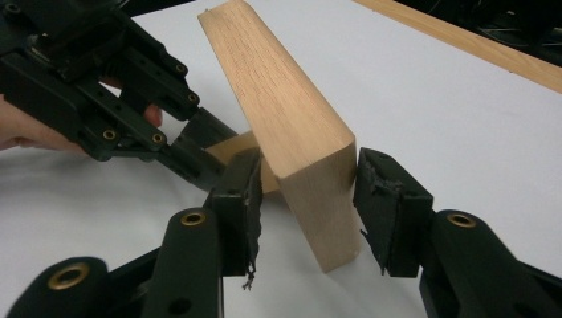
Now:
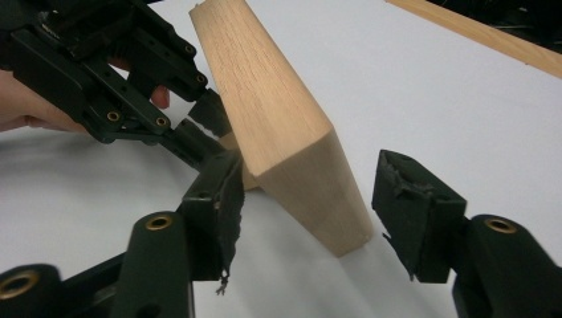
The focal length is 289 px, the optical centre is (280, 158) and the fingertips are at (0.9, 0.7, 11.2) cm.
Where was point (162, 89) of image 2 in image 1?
[154, 108]
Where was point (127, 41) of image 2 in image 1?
[118, 60]
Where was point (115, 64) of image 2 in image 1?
[108, 82]
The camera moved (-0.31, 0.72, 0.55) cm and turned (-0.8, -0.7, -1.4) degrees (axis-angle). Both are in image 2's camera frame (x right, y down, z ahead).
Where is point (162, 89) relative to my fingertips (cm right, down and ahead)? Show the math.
In image 1: (154, 108)
Lens distortion: small
Corrected for the turn = (154, 108) rotated by (0.8, 0.7, 1.4) degrees = (159, 101)
Disparity in y = 101 - 89 = 12 px
Pixels from centre = 101 - 158 = -57 px
Depth = (focal length · move down - pixels from centre · move ahead) / disparity = (289 · 0.72 - (-57) · 0.55) / 12 = (208.08 - (-31.35)) / 12 = 239.43 / 12 = 20.0 cm
Right of the camera = (x - centre x) · depth / focal length = (162 - 280) · 20.0 / 289 = -8.2 cm
Down from the camera = (y - centre y) · depth / focal length = (89 - 158) · 20.0 / 289 = -4.8 cm
From the fingertips = (right, down, depth) - fingertips = (-8.2, -4.8, 20.0) - (0.9, 0.7, 11.2) = (-9.1, -5.5, 8.8) cm
If I closed now, would that point be between the fingertips? no
